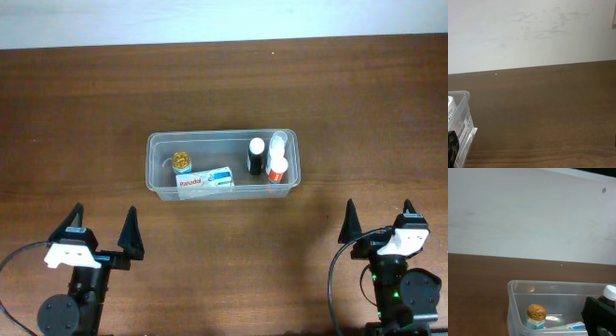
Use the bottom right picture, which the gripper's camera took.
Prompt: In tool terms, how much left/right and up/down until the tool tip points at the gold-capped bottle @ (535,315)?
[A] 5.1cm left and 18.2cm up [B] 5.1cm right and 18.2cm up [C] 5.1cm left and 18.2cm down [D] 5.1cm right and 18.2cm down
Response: D

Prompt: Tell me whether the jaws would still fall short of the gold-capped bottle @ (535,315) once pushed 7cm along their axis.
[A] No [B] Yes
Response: B

